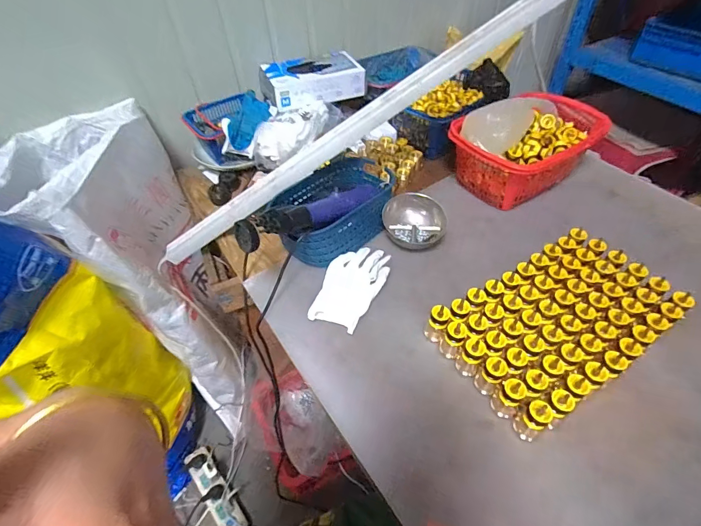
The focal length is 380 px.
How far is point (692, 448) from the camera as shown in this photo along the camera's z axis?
43.6 centimetres

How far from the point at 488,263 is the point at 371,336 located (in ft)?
0.808

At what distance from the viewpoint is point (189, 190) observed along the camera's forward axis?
2.885 feet

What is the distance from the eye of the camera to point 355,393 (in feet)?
1.689

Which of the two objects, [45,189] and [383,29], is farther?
[383,29]

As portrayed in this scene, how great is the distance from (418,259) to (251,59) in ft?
1.961

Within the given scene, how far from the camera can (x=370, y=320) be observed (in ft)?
1.875

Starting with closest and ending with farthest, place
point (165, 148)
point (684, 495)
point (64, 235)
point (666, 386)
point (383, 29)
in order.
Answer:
point (684, 495)
point (666, 386)
point (64, 235)
point (165, 148)
point (383, 29)

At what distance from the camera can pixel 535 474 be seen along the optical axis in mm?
435

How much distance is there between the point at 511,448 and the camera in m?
0.458

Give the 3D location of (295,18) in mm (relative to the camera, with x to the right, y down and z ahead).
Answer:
(-123, -554, 859)

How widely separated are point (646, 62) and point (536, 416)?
1.445 metres

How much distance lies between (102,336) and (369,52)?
2.962 feet

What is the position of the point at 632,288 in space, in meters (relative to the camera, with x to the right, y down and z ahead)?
(0.396, 0.035, 0.530)

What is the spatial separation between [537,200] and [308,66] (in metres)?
0.581

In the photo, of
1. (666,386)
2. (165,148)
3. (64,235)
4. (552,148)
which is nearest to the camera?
(666,386)

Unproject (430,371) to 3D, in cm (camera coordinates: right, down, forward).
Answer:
(11.0, 15.0, 52.1)

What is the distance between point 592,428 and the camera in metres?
0.457

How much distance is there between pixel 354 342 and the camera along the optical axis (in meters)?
0.555

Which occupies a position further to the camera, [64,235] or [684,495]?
[64,235]

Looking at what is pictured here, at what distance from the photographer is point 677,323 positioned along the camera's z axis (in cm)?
50.5

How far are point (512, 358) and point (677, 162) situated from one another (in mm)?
1565

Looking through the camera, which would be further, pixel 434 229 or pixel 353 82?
pixel 353 82
